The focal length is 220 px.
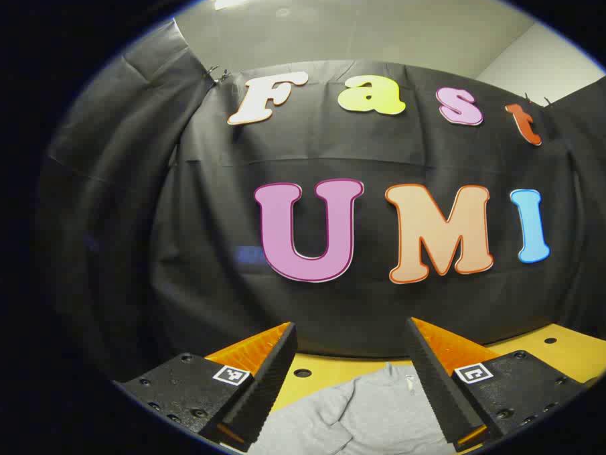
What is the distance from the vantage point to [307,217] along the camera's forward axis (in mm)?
599

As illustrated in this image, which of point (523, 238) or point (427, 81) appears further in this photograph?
point (427, 81)

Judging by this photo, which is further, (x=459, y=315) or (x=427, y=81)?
(x=427, y=81)

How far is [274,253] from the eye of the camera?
61.0 centimetres

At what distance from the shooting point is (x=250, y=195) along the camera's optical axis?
25.48 inches

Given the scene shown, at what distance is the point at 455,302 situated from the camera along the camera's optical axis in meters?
0.466

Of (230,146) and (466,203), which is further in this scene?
(230,146)

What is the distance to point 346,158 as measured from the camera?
59.2cm

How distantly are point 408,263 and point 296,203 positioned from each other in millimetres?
363

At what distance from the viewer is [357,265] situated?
0.557 m

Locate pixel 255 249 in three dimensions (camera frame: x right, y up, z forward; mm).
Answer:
(-144, -73, 627)

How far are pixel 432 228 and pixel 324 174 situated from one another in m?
0.353

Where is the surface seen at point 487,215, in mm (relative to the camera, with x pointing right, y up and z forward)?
(547, 43, 466)

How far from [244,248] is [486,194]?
2.544 ft

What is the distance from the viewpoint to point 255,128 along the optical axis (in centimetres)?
67.8

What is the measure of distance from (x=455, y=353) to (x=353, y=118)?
2.393ft

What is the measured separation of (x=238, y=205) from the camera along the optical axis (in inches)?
25.62

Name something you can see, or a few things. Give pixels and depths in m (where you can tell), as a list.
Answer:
- black cloth wall (357,305): 0.556 m
- yellow table (565,352)
- light grey garment (364,415)
